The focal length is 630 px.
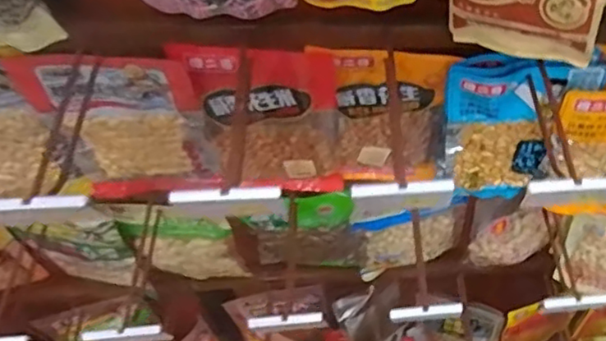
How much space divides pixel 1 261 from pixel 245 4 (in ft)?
2.03

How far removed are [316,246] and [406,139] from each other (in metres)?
0.28

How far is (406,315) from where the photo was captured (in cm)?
69.2

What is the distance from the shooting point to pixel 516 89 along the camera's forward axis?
61.4 centimetres

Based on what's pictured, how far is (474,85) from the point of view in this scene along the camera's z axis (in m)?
0.61

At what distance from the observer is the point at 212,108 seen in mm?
695

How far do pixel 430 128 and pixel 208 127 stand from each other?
9.78 inches

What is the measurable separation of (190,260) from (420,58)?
1.601 ft

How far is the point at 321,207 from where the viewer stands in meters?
0.85

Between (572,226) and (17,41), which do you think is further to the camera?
(572,226)

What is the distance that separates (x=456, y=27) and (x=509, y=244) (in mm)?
469

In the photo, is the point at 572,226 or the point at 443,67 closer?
the point at 443,67

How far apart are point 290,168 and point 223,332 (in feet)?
2.18

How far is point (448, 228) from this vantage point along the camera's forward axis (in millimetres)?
920

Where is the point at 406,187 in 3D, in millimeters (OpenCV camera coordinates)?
(83, 14, 486)

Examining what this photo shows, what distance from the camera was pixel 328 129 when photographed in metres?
0.73

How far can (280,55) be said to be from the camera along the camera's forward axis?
0.63 metres

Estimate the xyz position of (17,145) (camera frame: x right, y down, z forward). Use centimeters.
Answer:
(-29.2, -2.5, 74.5)

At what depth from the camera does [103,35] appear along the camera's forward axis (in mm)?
658

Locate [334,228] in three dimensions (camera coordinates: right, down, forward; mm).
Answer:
(51, 84, 912)
